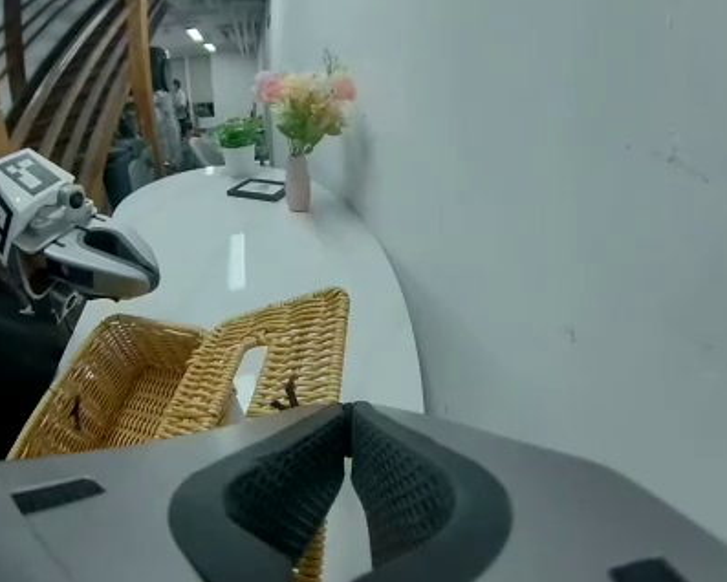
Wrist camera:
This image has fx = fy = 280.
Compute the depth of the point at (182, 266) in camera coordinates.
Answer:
Around 443 mm.
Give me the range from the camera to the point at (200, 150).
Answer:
The depth is 1247 mm.
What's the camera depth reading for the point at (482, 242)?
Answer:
The point at (482, 242) sits about 292 mm away.
